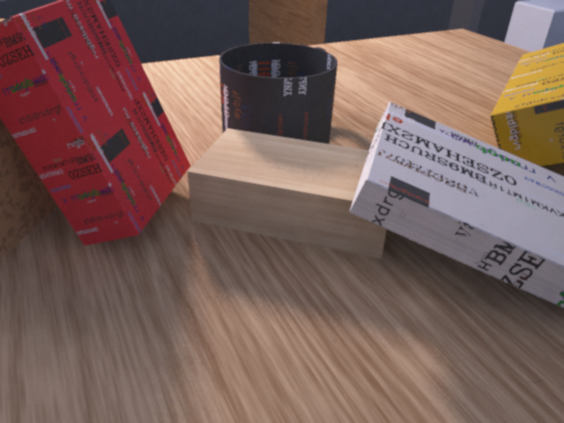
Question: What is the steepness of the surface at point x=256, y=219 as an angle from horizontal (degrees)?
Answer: 90

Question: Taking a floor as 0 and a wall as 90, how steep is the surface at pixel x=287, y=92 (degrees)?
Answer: 90

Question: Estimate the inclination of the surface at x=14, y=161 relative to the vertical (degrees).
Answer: 0

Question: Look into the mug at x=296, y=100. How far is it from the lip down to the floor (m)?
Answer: 0.052

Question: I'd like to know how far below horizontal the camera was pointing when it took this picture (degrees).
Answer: 34

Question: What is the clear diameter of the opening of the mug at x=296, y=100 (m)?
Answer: 0.069

